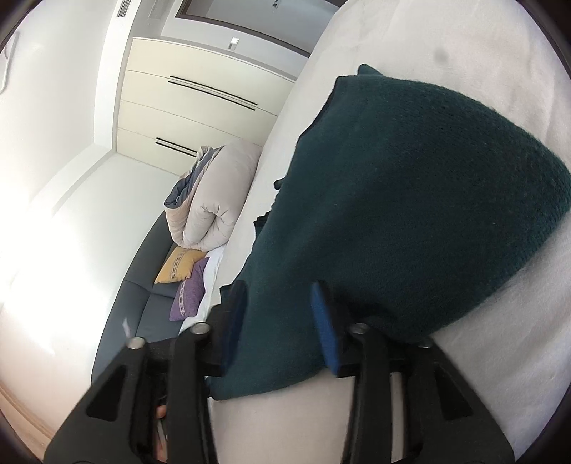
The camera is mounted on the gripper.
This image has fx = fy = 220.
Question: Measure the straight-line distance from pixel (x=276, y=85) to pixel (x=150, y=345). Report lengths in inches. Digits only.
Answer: 92.5

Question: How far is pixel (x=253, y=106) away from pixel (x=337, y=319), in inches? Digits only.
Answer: 94.5

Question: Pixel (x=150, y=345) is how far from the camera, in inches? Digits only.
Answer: 2.7

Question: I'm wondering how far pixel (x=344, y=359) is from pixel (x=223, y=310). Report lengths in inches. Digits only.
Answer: 2.2

